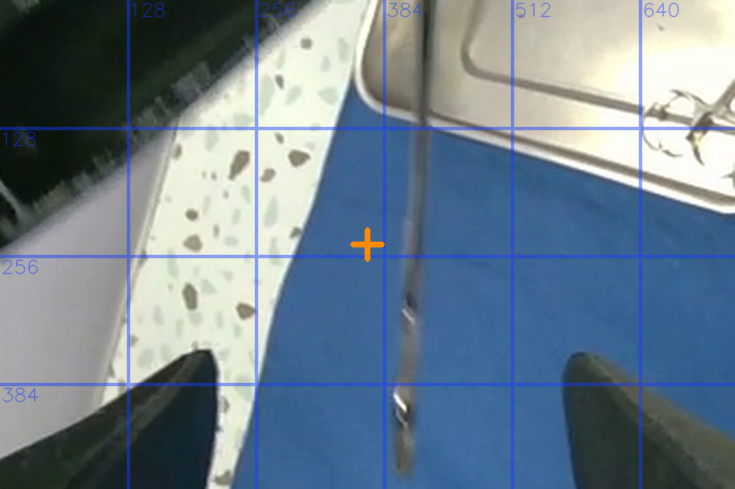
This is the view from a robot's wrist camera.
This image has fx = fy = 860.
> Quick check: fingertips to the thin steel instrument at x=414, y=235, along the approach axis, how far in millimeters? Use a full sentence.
Along the gripper's pointing direction, the thin steel instrument at x=414, y=235 lies ahead of the fingertips by 232 millimeters.
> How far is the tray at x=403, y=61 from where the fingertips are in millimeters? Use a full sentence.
The tray at x=403, y=61 is located 349 millimeters from the end effector's fingertips.
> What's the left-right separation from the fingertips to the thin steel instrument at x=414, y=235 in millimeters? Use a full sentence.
Seen from the wrist camera, the thin steel instrument at x=414, y=235 is offset from the fingertips by 10 millimeters to the right.
